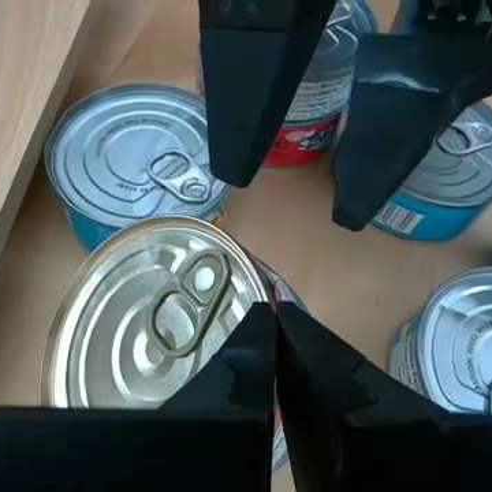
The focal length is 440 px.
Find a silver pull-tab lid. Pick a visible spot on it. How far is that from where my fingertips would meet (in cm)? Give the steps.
Where the fingertips would meet: at (264, 327), depth ≈ 11.0 cm
Silver pull-tab lid: at (200, 282), depth ≈ 12.9 cm
Ahead = object depth − fingertip depth = 12.9 − 11.0 = 1.9 cm
Right of the fingertips ≈ -1.7 cm
Down from the fingertips ≈ -1.0 cm
Total distance = √(ahead² + right² + down²) = √(1.9² + (-1.7)² + (-1.0)²) = 2.7 cm
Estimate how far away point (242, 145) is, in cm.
10.4
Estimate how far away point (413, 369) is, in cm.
16.4
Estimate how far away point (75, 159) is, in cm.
19.4
